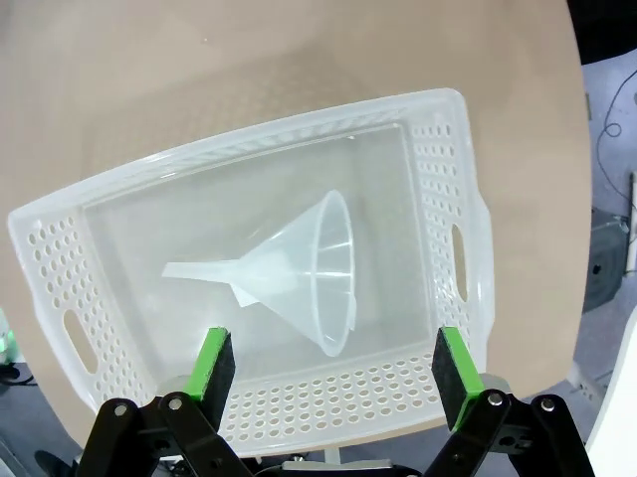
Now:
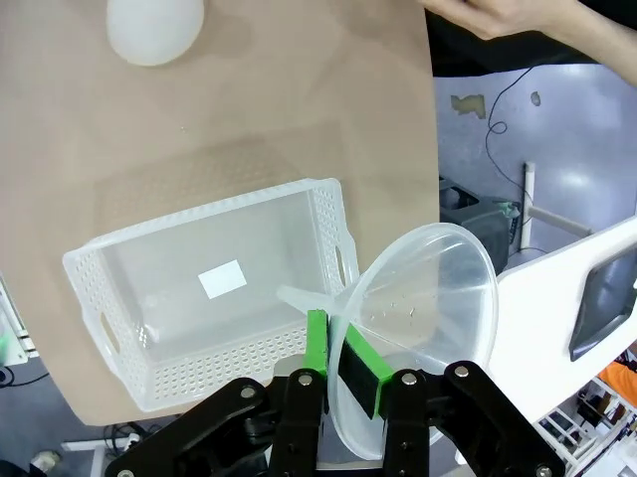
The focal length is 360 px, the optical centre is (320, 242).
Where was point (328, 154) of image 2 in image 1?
[435, 83]
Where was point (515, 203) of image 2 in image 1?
[623, 217]
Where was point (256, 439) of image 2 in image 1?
on the gripper
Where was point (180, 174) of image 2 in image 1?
[199, 105]
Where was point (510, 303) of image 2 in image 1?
out of view
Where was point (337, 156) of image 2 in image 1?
[449, 87]
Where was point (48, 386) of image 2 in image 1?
hidden
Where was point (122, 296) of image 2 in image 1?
[115, 291]
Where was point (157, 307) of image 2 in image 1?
[162, 312]
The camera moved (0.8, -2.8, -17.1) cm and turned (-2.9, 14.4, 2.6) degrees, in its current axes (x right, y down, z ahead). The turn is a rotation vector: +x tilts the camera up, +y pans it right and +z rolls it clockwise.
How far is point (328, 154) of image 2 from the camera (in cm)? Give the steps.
In image 1: (435, 83)
Lens distortion: too large to triangulate
Estimated depth ~ 41.4 cm
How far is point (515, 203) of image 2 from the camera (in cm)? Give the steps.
In image 1: (623, 217)
Lens distortion: too large to triangulate
Estimated depth ~ 169.5 cm
